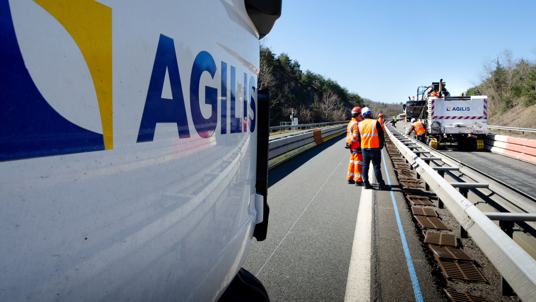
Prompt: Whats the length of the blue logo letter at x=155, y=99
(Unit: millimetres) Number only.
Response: 300

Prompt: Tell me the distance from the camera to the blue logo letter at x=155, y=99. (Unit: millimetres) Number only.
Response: 1002

